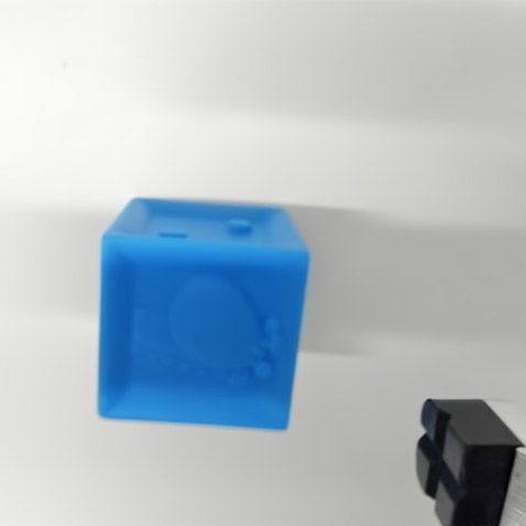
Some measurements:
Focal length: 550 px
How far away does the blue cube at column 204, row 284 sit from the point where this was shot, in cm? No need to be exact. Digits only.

14

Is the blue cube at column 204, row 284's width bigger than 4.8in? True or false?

False

